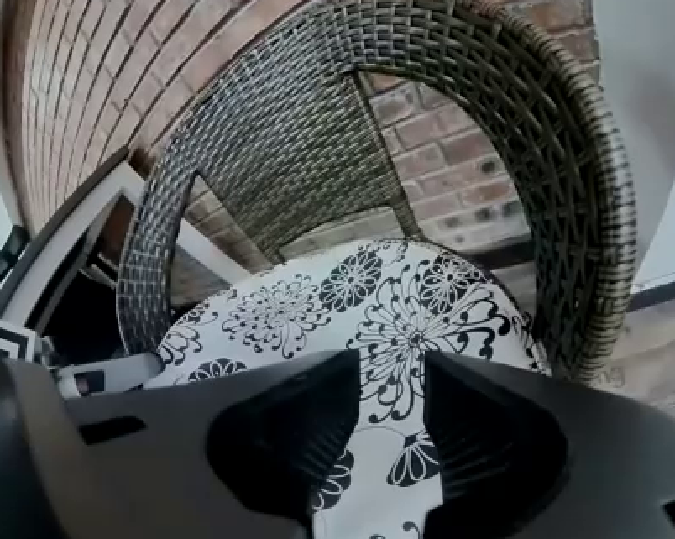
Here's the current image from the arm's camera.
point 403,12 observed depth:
0.137 m
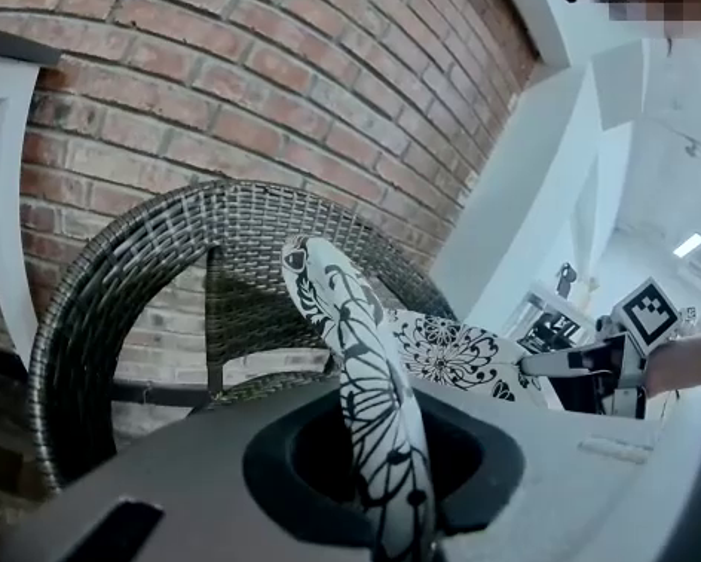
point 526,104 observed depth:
0.466 m
